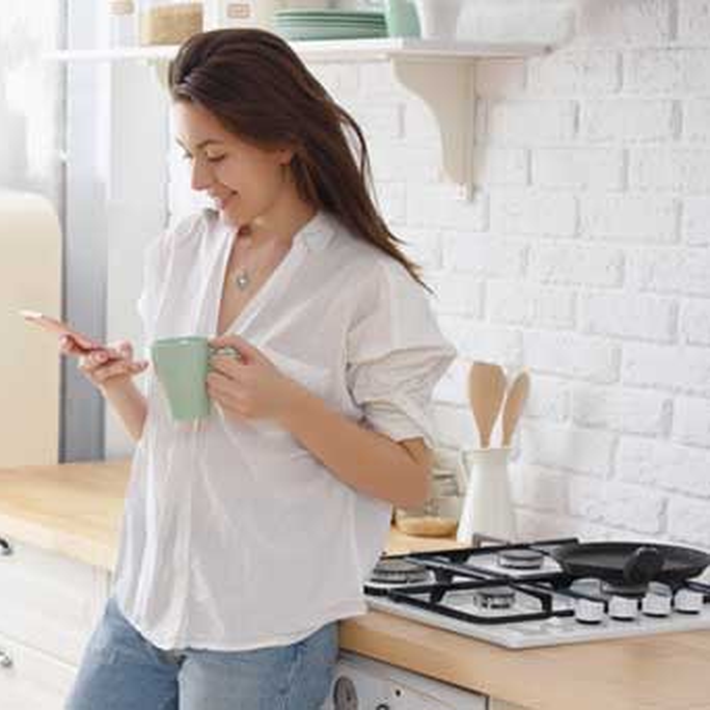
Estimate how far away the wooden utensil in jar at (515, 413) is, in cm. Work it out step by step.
Endpoints: (523, 370), (504, 447)
Real span ≈ 12.0 cm
Span in pixels = √((523 - 504)² + (447 - 370)²) = 79 px
Focal length ≈ 2080 px
Distance = focal length × real span / span in pixels = 2080 × 12.0 / 79 = 315.9 cm
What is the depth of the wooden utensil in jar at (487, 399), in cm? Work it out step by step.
Endpoints: (494, 364), (479, 446)
Real span ≈ 12.8 cm
Span in pixels = √((494 - 479)² + (446 - 364)²) = 83 px
Distance = focal length × real span / span in pixels = 2080 × 12.8 / 83 = 320.8 cm
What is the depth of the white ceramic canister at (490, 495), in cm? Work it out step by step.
Endpoints: (480, 448), (487, 538)
Real span ≈ 13.7 cm
Span in pixels = √((487 - 480)² + (538 - 448)²) = 90 px
Distance = focal length × real span / span in pixels = 2080 × 13.7 / 90 = 316.6 cm
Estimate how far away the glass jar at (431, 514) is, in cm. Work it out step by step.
Endpoints: (437, 466), (437, 538)
Real span ≈ 11.5 cm
Span in pixels = 538 - 466 = 72 px
Distance = focal length × real span / span in pixels = 2080 × 11.5 / 72 = 332.2 cm
